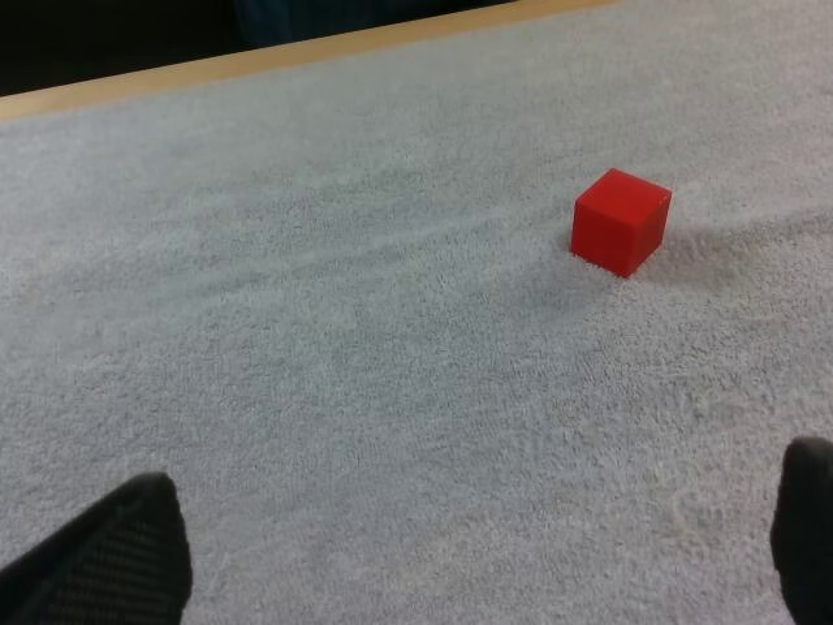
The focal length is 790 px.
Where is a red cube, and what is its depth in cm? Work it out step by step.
Position in the image: (622, 211)
Opposite edges: (600, 264), (636, 178)
Size in pixels = sqrt((636 - 600)^2 + (264 - 178)^2) = 93 px
Real size ≈ 5.2 cm
Depth = focal length * real size / size in pixels = 790 * 5.2 / 93 = 44.2 cm
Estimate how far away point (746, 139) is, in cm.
54.0
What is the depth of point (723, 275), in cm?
45.2
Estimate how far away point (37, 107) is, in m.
0.627
